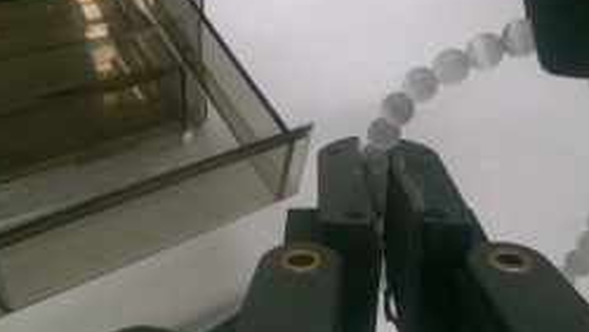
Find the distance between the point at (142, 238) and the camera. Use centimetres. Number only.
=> 12.7
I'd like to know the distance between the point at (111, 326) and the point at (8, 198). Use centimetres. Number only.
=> 5.9
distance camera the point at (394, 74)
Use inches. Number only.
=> 10.0
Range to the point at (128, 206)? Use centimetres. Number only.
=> 11.3
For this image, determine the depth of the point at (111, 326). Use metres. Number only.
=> 0.156
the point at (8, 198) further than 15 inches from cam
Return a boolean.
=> False
